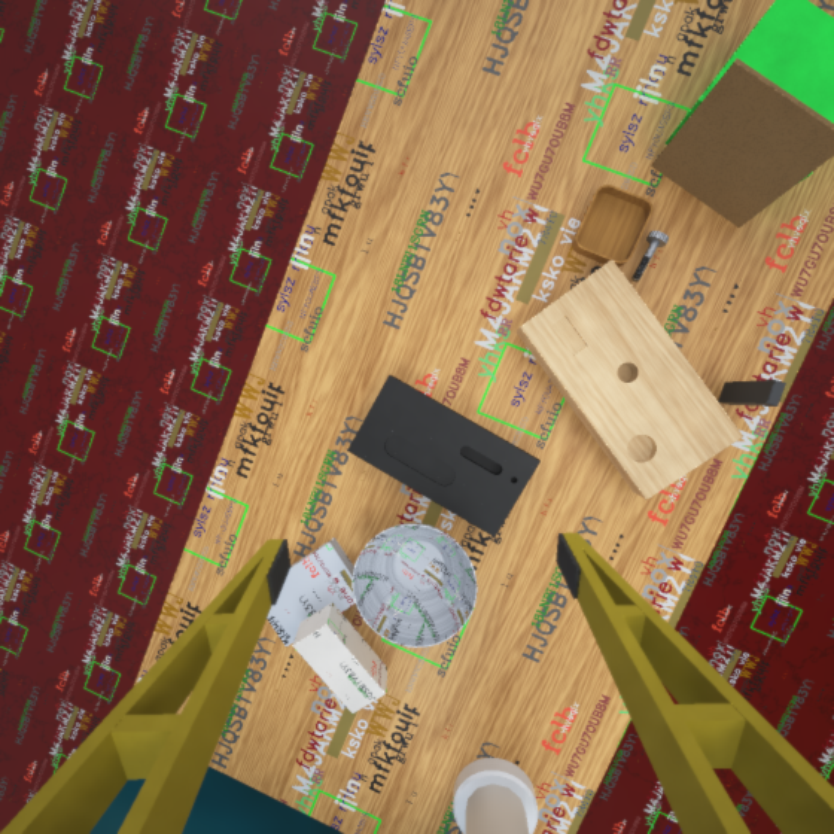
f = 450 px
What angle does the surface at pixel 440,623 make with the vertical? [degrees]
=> 27 degrees
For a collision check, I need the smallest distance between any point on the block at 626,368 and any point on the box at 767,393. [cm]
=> 1.4cm
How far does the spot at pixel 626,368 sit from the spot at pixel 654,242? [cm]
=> 12.6cm
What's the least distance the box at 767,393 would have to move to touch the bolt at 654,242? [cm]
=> 13.3cm
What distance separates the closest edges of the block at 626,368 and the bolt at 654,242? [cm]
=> 1.4cm
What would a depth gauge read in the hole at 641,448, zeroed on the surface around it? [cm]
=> 1.0cm
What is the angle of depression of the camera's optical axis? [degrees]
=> 83 degrees
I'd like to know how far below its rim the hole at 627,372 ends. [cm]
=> 1.9cm
